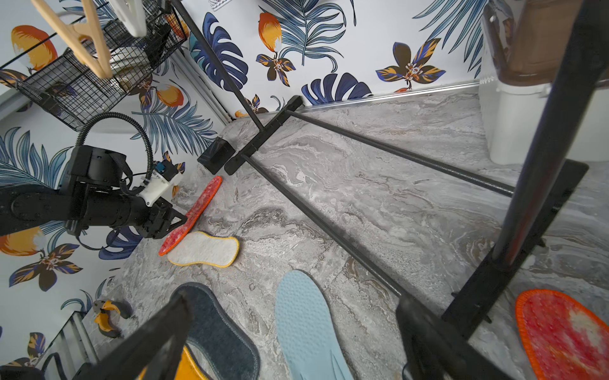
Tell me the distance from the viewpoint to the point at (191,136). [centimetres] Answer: 80.5 centimetres, roughly.
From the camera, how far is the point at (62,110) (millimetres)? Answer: Roughly 510 millimetres.
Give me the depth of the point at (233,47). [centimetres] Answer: I'd estimate 64.1 centimetres.
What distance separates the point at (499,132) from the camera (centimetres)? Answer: The point at (499,132) sits about 26.9 centimetres away.
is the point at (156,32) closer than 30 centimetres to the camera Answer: No
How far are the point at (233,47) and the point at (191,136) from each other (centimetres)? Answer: Just about 34.1 centimetres.
